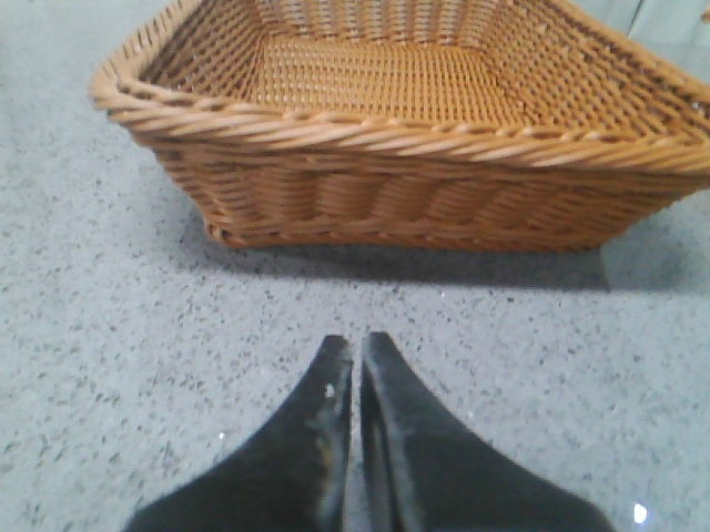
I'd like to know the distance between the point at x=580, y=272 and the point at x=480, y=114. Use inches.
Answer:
About 5.6 in
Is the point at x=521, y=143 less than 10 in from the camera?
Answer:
Yes
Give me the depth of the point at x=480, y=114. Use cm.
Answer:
About 34.3 cm
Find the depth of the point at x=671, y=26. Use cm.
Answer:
About 61.0 cm
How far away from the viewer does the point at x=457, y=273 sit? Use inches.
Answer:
About 9.0 in
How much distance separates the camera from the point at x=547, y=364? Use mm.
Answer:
About 189 mm
